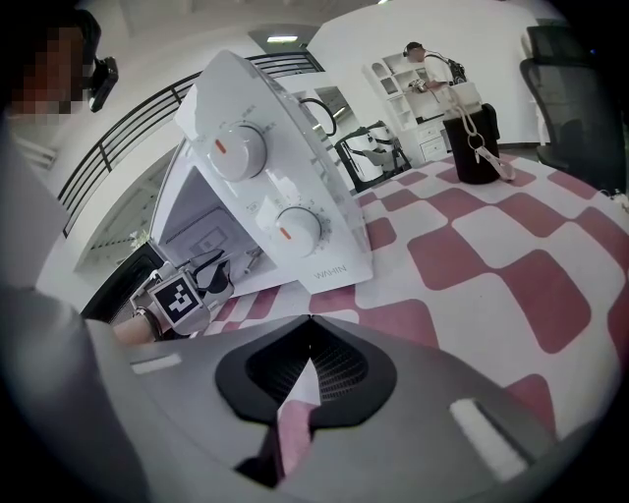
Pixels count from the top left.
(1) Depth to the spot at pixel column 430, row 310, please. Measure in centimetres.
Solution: Its depth is about 10.0 centimetres.
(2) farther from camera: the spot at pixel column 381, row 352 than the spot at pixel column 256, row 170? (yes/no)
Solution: no
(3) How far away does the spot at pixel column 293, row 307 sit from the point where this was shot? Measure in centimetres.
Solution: Somewhere near 20.6 centimetres.
